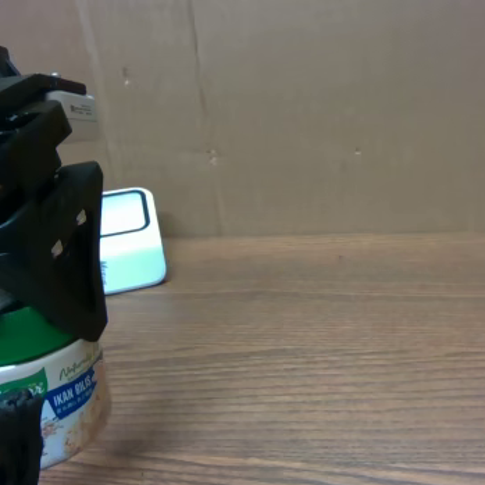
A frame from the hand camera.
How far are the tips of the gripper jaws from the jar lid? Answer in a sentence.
The fingertips are 139mm from the jar lid.

